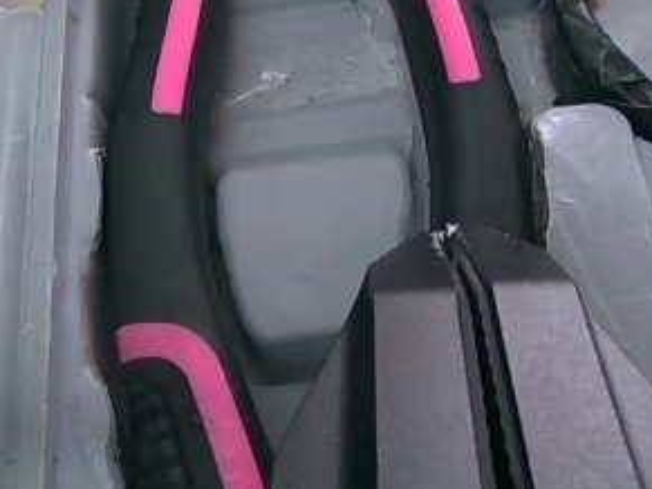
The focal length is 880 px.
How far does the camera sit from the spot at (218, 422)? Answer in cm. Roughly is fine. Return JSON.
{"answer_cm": 10}

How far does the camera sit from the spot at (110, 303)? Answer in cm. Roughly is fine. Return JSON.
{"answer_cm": 11}

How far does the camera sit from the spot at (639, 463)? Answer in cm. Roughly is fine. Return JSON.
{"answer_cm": 6}

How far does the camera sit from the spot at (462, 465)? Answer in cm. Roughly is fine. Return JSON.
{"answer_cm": 6}

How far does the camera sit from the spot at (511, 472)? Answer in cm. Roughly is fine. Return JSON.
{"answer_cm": 6}

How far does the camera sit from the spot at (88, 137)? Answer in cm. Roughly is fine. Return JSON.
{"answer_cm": 12}

